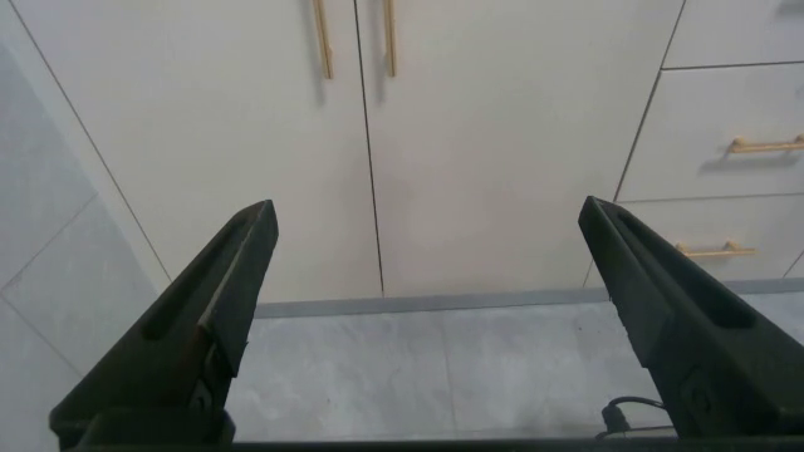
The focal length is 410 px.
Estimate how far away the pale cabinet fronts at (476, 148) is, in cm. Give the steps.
Real size: about 40.1 cm
Edge pixels: (373, 148), (630, 148)
Apparent size = 630 - 373 = 257 px
Distance from the camera = focal length * real size / apparent size = 410 * 40.1 / 257 = 64.0 cm
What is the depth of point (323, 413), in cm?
76.3
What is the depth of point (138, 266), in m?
0.745
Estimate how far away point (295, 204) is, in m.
0.673
